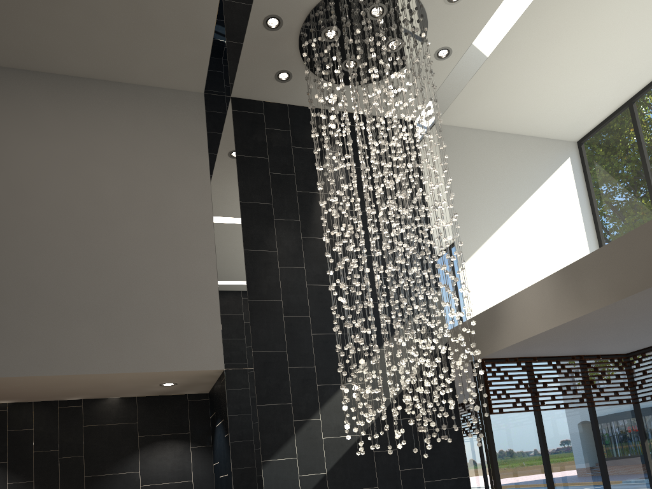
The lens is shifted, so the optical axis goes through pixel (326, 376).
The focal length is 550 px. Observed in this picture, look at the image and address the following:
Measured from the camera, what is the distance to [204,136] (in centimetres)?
596

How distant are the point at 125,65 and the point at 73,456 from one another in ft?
13.6

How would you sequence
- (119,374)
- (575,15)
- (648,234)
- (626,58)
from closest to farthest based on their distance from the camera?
1. (648,234)
2. (119,374)
3. (575,15)
4. (626,58)

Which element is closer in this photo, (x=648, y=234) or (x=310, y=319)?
(x=648, y=234)

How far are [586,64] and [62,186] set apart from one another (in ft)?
19.3

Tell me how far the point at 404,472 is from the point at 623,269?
2848 mm

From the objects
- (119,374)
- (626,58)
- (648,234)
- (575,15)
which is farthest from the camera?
(626,58)

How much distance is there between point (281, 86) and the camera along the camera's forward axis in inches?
240

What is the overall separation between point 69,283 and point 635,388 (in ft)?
22.3

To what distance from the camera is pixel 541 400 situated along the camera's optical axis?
6532 mm

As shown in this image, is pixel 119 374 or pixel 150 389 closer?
pixel 119 374

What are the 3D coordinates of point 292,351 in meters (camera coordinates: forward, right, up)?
(5.77, -0.35, 0.26)

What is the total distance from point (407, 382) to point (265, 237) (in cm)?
222

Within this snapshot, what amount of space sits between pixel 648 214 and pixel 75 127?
6680mm

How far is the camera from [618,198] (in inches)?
285

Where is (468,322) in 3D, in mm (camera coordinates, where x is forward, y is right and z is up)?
(6550, 1698, 643)

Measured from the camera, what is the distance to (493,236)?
22.9 feet

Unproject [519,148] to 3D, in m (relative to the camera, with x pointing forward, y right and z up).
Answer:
(7.44, 2.62, 3.09)

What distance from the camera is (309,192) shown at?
6239 mm

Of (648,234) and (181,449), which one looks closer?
(648,234)

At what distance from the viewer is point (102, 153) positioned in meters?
5.56

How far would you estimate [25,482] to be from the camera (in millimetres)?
5865

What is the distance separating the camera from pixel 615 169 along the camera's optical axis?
726 cm
